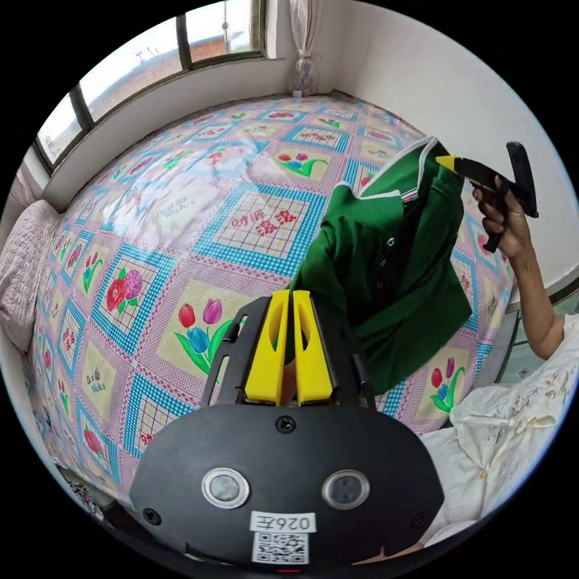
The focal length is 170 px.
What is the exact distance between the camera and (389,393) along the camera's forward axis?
0.19 metres

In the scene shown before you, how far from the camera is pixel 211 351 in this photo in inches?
7.98
